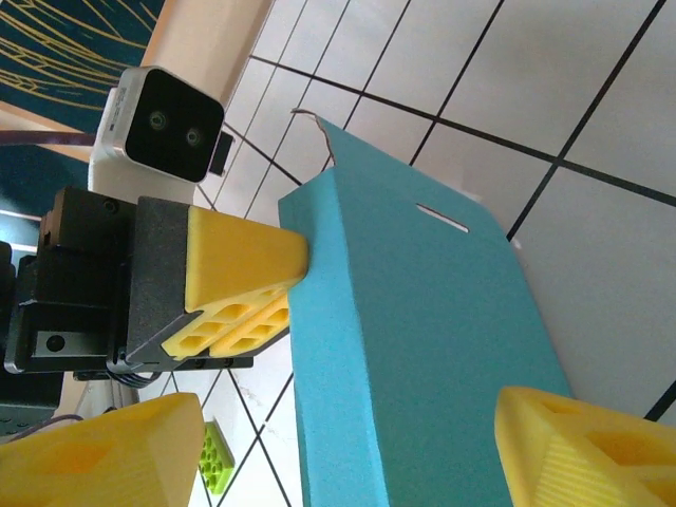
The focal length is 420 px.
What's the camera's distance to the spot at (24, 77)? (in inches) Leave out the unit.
22.2
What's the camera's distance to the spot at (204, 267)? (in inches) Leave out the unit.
4.9
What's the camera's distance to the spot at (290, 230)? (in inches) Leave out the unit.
5.8
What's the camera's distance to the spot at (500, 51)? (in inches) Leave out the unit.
10.6
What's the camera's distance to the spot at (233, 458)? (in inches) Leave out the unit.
15.2
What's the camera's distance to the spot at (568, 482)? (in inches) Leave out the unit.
2.5
